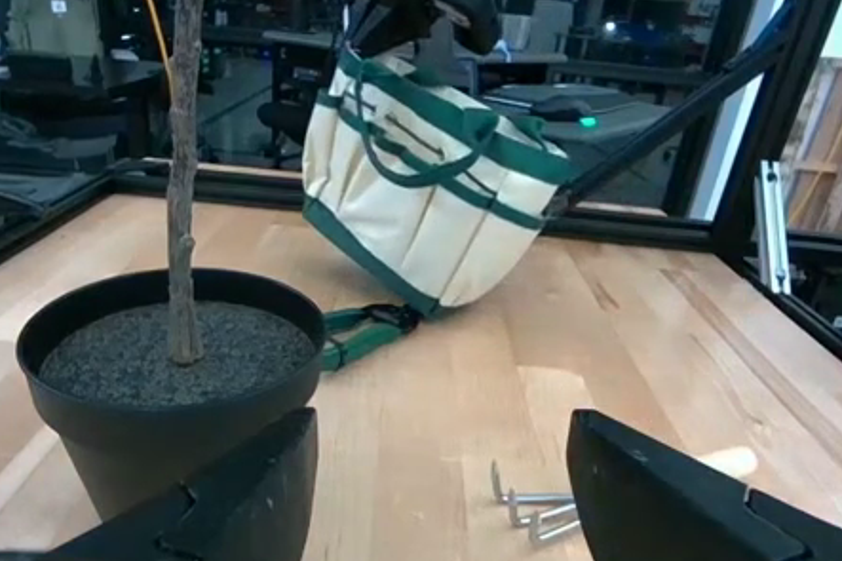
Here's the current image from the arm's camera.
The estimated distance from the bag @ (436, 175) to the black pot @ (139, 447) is 305mm.
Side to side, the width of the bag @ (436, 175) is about 198mm.
